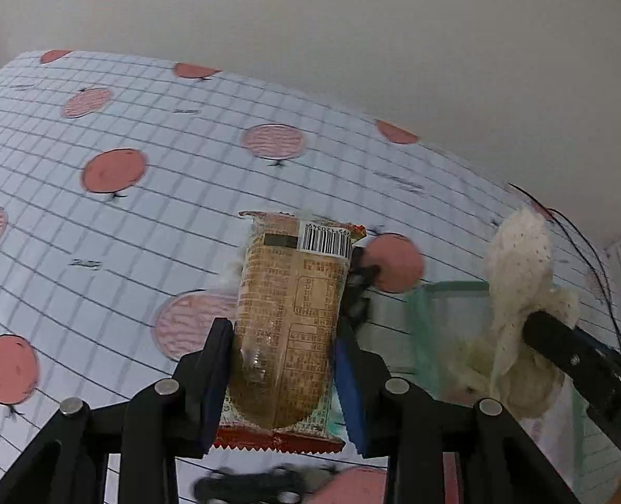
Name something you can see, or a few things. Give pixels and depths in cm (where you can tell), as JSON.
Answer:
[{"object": "brown snack packet", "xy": [292, 304], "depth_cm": 11.1}, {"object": "scrunchie", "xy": [522, 272]}]

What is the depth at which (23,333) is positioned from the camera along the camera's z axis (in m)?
0.18

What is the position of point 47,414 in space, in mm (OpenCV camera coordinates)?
(-200, 133, 161)

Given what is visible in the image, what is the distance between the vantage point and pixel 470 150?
437mm

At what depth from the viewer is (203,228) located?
271 millimetres

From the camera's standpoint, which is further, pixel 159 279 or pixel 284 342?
pixel 159 279

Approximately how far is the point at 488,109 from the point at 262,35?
33.6cm

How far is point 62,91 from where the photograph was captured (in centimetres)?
30.0

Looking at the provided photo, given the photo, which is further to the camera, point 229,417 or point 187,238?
point 187,238

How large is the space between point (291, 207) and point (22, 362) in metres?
0.29

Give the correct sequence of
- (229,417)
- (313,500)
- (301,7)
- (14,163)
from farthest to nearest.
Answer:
(301,7)
(14,163)
(313,500)
(229,417)

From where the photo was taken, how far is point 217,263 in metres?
0.26

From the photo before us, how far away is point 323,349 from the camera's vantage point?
10.7cm

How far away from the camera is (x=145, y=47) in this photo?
14.51 inches

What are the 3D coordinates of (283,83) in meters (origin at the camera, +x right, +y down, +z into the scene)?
(-0.035, -0.239, 0.408)

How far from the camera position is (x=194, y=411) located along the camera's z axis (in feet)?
0.22

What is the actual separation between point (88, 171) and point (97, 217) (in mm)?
62

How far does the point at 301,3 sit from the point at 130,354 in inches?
16.75
